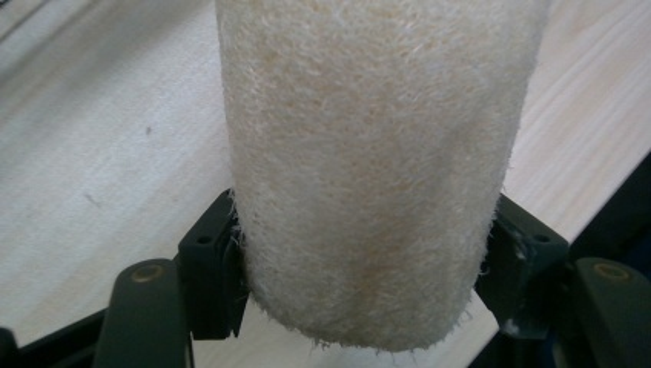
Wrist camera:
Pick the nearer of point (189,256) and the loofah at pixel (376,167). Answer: loofah at pixel (376,167)
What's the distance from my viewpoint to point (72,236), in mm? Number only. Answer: 107
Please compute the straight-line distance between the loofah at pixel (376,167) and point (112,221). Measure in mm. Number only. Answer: 102
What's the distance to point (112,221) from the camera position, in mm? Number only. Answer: 110
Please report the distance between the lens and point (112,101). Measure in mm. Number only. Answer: 105
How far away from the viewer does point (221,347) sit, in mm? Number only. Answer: 123
